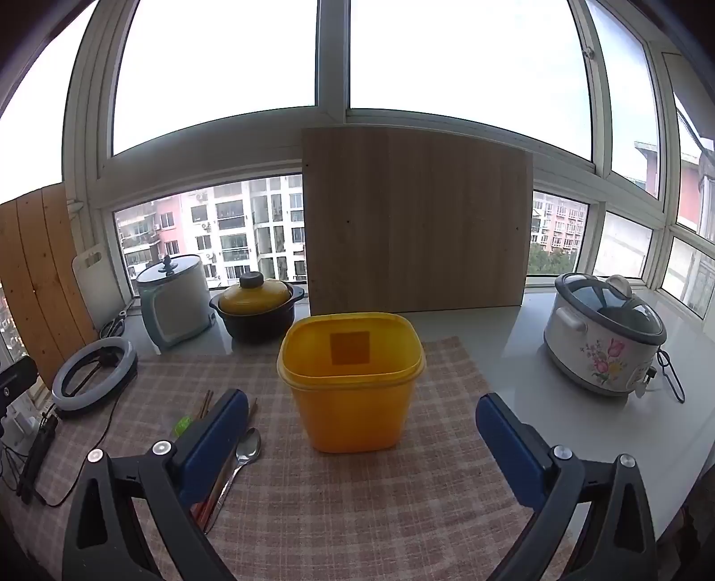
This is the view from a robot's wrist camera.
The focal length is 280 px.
Suppose the lens faces north horizontally: is the flowered cooker more to the west or east of the image centre? Answer: east
For the longest reach from an image edge to the flowered cooker, should the arm enter from the right or left edge? Answer: left
